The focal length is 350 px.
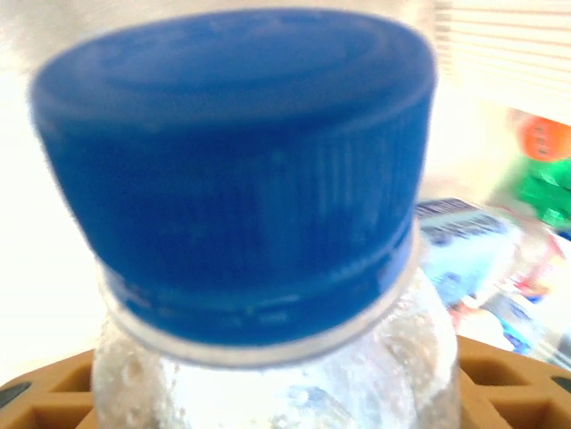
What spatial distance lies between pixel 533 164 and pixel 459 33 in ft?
0.537

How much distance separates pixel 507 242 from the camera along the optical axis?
0.700ft

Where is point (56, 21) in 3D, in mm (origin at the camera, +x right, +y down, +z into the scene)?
(-67, -57, 103)

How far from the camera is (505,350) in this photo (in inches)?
2.83

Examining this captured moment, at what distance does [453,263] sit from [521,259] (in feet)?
0.337

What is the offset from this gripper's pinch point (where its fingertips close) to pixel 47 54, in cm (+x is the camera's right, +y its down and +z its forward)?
(-7.3, -8.2, 1.2)

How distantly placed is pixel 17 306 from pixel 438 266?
0.190m

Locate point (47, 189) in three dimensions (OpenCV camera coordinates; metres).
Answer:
(-0.083, -0.008, 0.122)

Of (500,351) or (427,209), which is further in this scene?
(427,209)

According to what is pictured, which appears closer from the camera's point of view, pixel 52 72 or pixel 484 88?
pixel 52 72

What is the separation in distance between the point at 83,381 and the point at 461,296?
0.211 m

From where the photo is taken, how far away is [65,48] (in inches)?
4.21

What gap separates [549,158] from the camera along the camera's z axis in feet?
0.732

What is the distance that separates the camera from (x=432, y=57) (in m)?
0.182

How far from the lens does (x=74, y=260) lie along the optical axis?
0.139 metres

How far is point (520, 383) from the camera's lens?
0.207ft

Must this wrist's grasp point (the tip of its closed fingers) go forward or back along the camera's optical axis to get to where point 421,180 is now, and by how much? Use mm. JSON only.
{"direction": "forward", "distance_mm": 135}

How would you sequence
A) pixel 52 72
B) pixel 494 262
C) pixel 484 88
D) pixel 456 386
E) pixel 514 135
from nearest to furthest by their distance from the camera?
pixel 456 386, pixel 52 72, pixel 484 88, pixel 494 262, pixel 514 135

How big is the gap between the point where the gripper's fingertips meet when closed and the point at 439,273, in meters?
0.119

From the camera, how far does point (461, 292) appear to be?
211mm

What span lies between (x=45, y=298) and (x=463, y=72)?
232 millimetres

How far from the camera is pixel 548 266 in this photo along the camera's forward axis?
257 mm

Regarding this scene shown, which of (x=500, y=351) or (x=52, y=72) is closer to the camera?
(x=500, y=351)

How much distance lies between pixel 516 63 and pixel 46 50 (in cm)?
18.2

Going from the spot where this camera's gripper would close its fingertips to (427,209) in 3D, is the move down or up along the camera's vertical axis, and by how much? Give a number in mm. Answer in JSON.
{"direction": "up", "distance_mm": 36}

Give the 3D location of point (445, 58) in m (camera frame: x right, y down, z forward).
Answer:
(0.089, -0.083, 0.186)

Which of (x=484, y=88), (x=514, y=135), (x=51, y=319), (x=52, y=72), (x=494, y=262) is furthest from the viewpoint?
(x=514, y=135)
